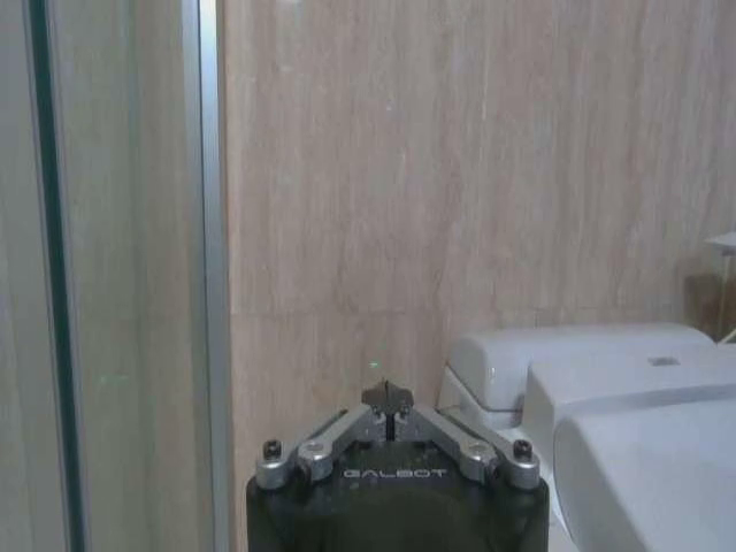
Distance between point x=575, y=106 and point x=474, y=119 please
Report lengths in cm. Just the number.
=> 20.9
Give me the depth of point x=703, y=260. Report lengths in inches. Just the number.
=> 32.1
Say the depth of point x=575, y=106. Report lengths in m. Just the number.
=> 0.697
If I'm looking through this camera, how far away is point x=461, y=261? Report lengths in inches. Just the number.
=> 26.9
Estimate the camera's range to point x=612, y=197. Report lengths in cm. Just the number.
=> 74.2
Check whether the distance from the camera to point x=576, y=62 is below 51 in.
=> Yes
